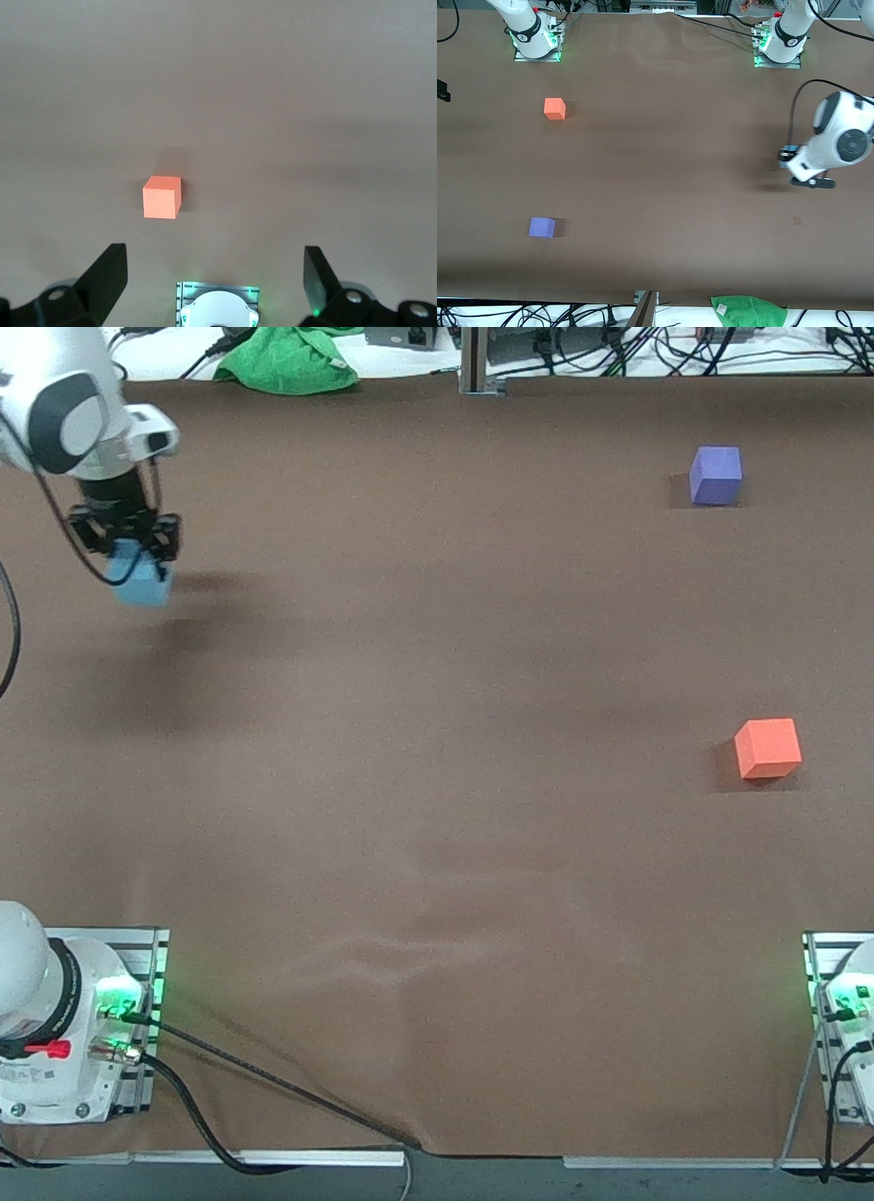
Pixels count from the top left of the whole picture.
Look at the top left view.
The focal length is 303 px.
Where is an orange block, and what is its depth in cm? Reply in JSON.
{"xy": [161, 197], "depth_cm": 56.9}
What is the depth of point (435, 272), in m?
0.683
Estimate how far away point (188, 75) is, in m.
0.552
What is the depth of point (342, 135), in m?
0.585
